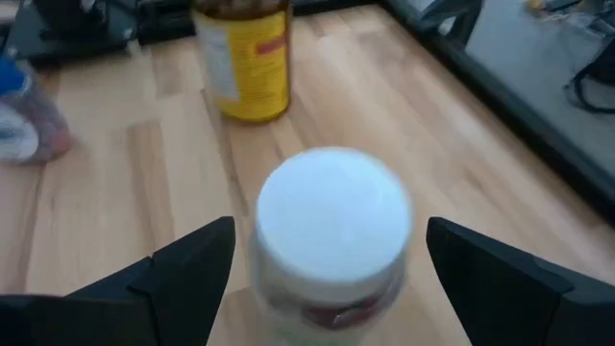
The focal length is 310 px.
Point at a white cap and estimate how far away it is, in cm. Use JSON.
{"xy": [333, 208], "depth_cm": 10.1}
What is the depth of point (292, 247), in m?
0.093
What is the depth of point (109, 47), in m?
0.326
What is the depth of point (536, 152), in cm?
26.4
